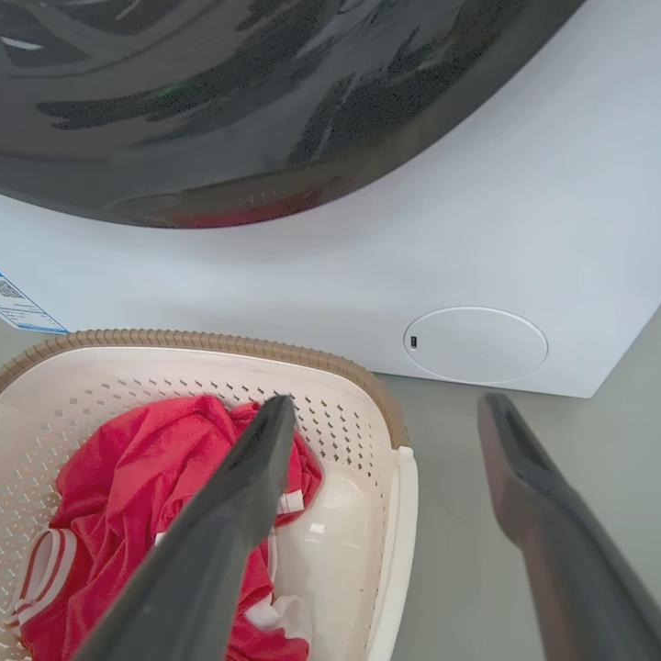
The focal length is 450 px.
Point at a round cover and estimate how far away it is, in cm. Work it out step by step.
Pixel: (475, 344)
Opposite edges: (403, 339), (547, 351)
Span in pixels = √((547 − 403)² + (351 − 339)²) = 144 px
True span ≈ 10.6 cm
Depth = focal length × true span / span in pixels = 450 × 10.6 / 144 = 33.1 cm
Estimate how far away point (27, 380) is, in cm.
30.1
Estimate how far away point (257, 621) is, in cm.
27.7
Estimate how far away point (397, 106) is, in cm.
15.3
